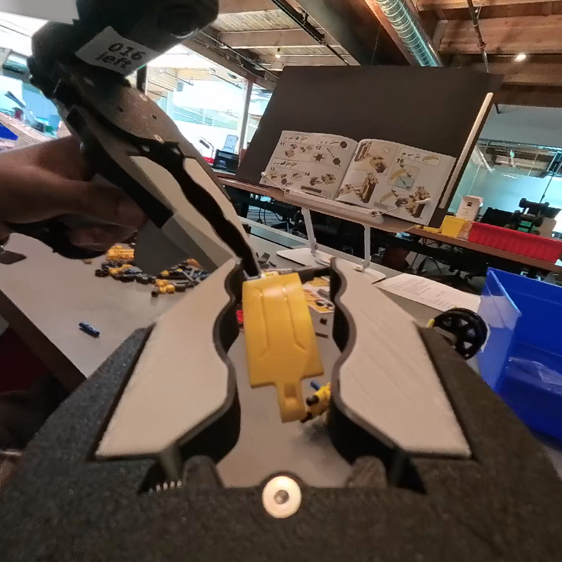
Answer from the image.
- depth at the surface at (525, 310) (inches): 19.6
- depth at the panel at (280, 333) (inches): 4.3
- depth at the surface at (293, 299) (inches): 4.7
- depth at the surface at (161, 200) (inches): 7.3
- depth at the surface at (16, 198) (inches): 8.0
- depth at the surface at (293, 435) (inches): 9.1
